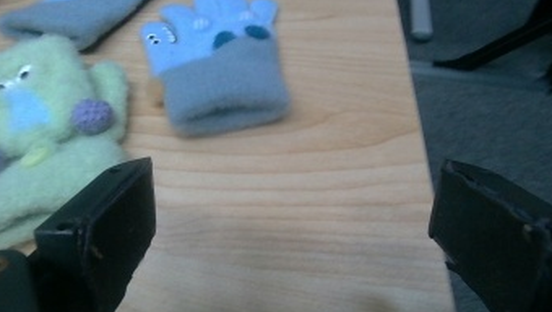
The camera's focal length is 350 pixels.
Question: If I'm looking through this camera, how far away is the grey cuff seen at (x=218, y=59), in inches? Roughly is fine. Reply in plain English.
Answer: Measured from the camera, the grey cuff seen at (x=218, y=59) is 7 in away.

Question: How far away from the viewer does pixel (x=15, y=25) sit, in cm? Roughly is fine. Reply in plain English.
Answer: From the lens, pixel (x=15, y=25) is about 19 cm away.

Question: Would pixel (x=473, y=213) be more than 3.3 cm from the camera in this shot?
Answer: yes

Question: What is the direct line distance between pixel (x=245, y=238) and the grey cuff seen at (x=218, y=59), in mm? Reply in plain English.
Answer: Going straight from pixel (x=245, y=238) to the grey cuff seen at (x=218, y=59) covers 95 mm.

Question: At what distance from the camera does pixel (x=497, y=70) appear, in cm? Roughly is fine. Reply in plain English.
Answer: The estimated depth of pixel (x=497, y=70) from the camera is 121 cm.

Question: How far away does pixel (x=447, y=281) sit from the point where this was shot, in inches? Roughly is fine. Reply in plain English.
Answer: The distance from the camera to pixel (x=447, y=281) is 5 in.

